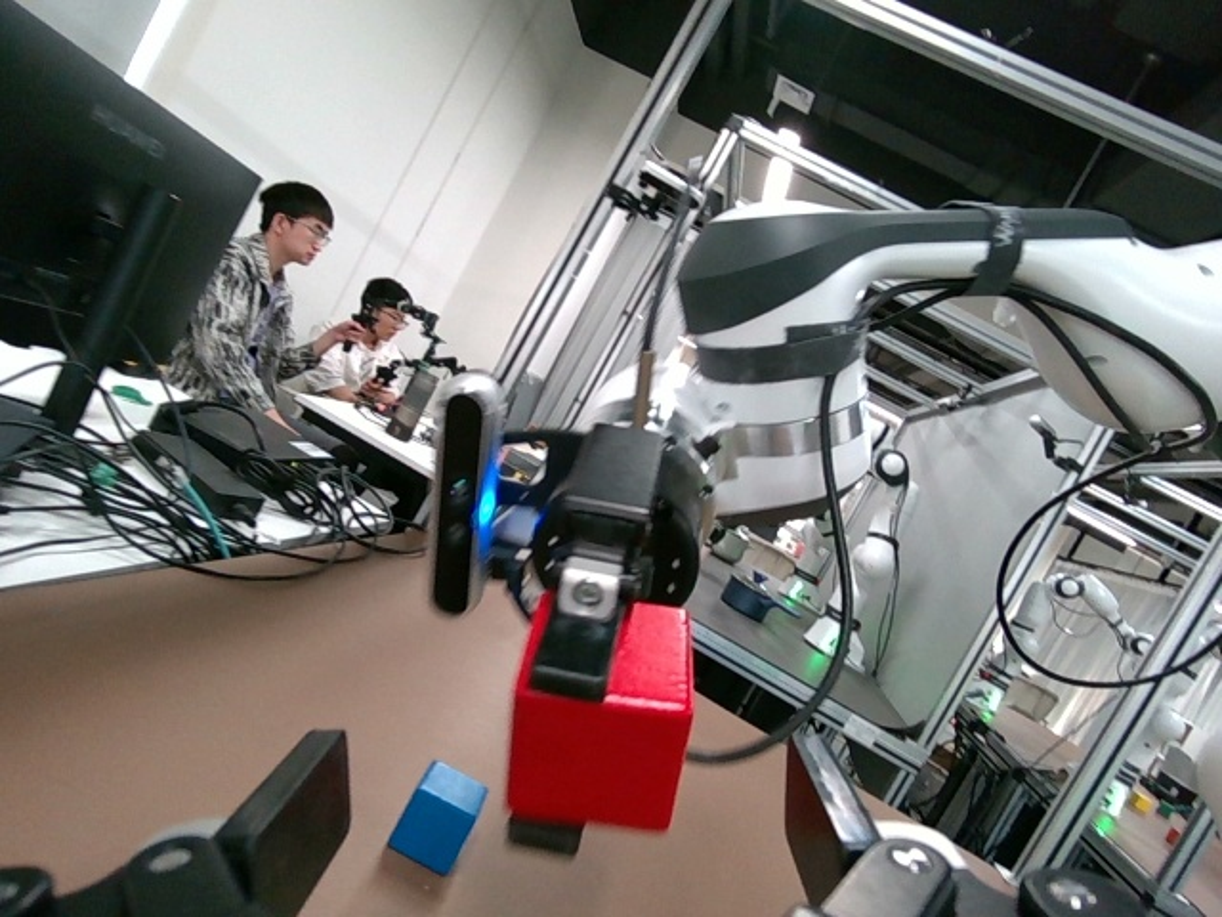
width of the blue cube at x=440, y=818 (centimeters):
4.7
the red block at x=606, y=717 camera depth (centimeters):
23.4
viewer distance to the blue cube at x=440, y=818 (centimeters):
51.7
